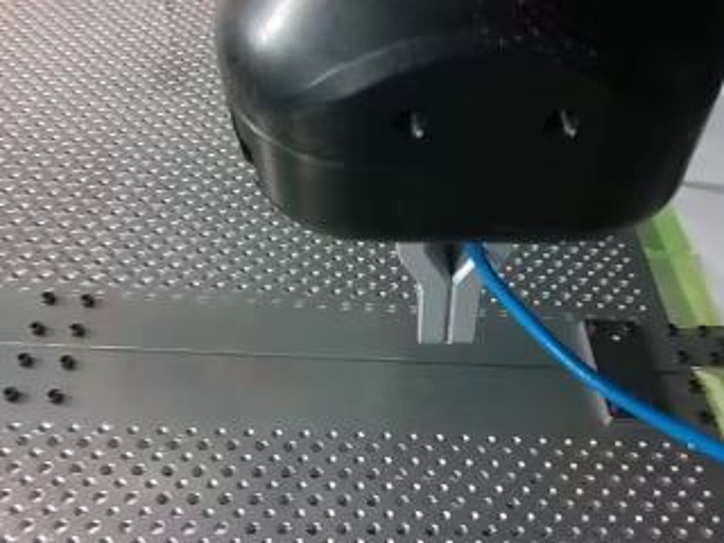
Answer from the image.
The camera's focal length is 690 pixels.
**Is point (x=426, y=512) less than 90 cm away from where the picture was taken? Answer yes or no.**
yes

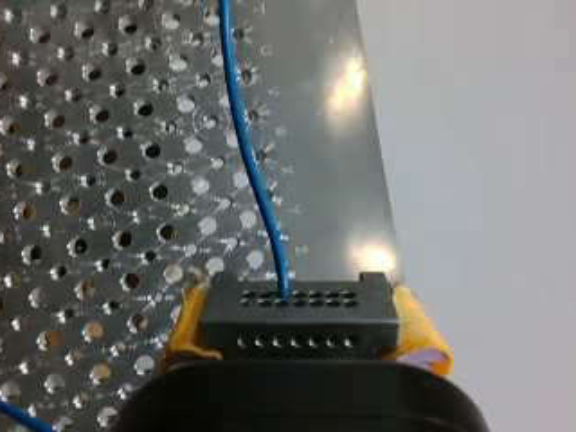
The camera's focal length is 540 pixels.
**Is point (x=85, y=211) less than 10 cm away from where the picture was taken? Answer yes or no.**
no

